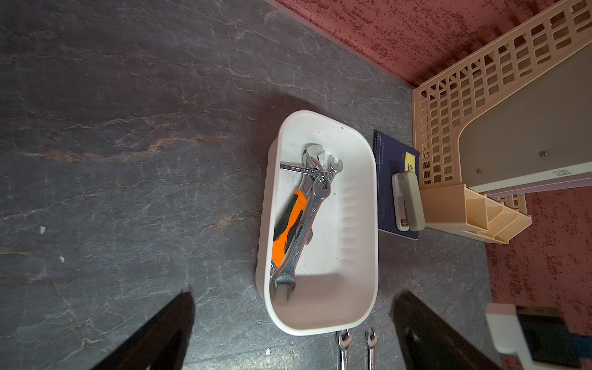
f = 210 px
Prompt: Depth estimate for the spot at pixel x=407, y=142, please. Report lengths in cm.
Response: about 48.7cm

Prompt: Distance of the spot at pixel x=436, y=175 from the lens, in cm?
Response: about 43.7cm

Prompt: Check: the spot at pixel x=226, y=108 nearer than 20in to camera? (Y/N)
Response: Y

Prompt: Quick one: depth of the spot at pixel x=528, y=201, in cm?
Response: about 56.8cm

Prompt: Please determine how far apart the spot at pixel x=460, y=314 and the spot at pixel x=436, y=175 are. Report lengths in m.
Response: about 0.310m

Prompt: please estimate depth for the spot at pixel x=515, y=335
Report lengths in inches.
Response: about 6.5in

